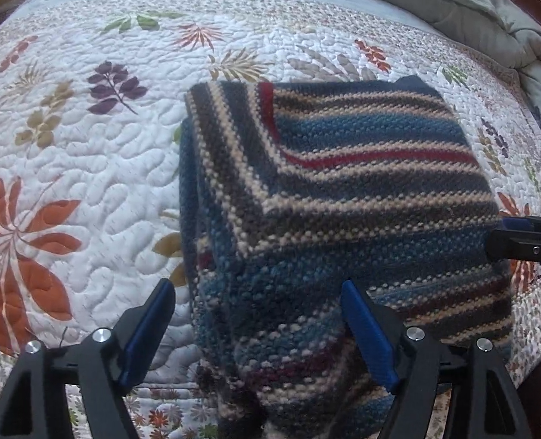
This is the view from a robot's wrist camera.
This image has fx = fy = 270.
Input: What's the camera's distance to the striped sweater at 344,193 in centimeters? Digits only.
Output: 14
Input: Tell me if the quilt at 43,133 is beyond 30 cm from the camera. Answer yes or no.
Output: no
Input: The quilt at 43,133 is how far from pixel 316,125 in centimeters? Digits only.
Output: 25
Input: Work out how far pixel 78,209 is from the camera's viewpoint. (Unit: centimeters) Digits only.
Output: 16
Input: Please estimate how far pixel 358,63 lies from the striped sweater at 344,193. (Unit: centimeters) Digits only.
Output: 31
